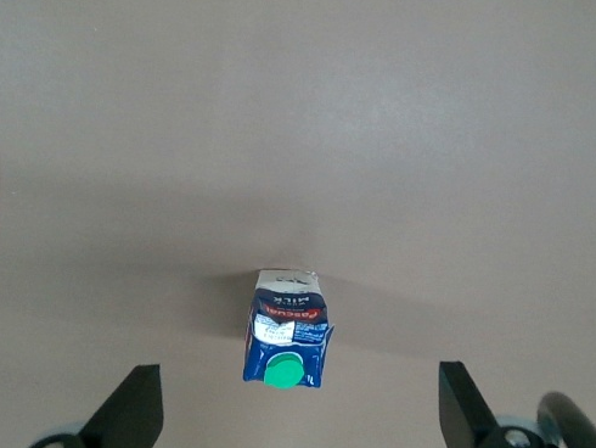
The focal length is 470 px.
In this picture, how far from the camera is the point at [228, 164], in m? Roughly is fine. Its depth is about 0.59 m.
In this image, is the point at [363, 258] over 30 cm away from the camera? Yes.
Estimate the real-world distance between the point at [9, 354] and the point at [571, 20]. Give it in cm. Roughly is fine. I get 84 cm.
